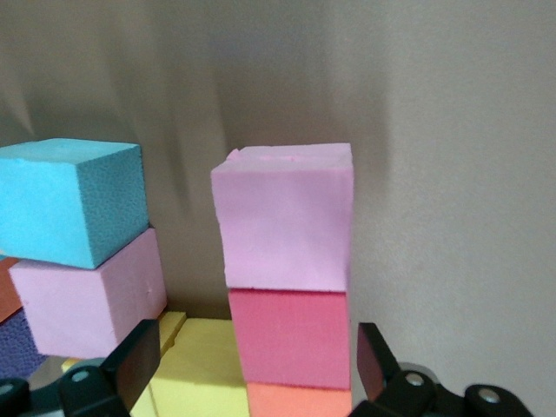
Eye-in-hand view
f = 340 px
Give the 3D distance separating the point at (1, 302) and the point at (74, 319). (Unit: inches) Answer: 4.2 in.
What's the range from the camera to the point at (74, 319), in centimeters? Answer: 19.8 cm.
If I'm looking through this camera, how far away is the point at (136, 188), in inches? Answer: 8.4 in.
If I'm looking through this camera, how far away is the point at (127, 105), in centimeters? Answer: 20.6 cm.
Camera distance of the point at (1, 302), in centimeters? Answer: 25.4 cm.
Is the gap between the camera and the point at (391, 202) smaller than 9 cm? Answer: No.
